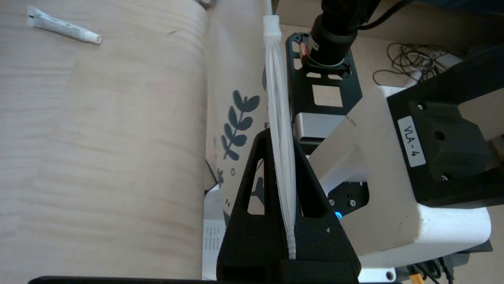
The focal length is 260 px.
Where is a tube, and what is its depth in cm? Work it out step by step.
Location: (63, 27)
Edges: (27, 14), (98, 44)
Size in the image = √((98 - 27)² + (44 - 14)²) = 77 px
Physical size ≈ 8.8 cm
Distance from the camera = focal length × physical size / size in the image = 260 × 8.8 / 77 = 29.7 cm
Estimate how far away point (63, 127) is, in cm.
22.8
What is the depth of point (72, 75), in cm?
25.8
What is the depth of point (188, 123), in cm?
25.7
